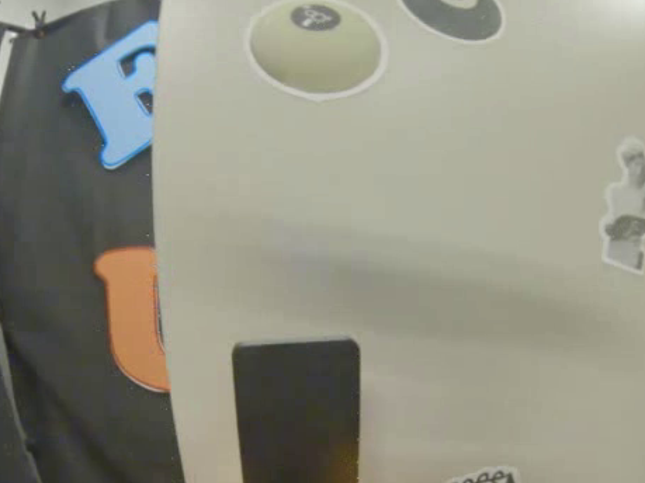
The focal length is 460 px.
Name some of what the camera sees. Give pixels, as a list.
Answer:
- white cabinet door [479, 280]

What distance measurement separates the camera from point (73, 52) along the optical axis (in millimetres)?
851

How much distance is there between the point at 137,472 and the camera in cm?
69.3

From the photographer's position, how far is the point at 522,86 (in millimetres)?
163

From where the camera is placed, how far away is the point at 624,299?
16.5 cm

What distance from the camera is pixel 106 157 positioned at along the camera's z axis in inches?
31.38

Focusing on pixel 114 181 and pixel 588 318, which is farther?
pixel 114 181

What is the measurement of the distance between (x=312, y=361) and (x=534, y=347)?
0.325 feet

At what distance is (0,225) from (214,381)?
93.4 centimetres

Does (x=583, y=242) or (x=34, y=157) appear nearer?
(x=583, y=242)

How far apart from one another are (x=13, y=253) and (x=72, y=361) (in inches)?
11.55

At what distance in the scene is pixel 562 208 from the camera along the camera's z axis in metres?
0.162

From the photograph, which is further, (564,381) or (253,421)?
(564,381)

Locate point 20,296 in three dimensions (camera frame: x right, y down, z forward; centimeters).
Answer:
(-60.4, 9.6, 77.9)

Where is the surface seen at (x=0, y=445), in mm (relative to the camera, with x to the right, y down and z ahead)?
(-667, 441, 685)

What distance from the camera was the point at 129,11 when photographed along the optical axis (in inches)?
33.09

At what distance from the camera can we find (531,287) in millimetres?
158

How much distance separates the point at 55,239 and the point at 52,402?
370mm
